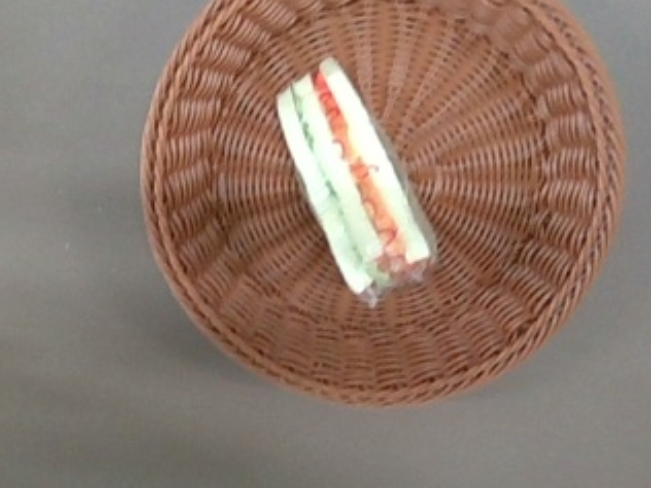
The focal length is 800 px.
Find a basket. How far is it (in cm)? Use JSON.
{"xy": [528, 120], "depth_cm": 51.5}
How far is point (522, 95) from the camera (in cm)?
51.0
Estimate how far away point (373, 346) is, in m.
0.553
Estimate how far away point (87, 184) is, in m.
0.551
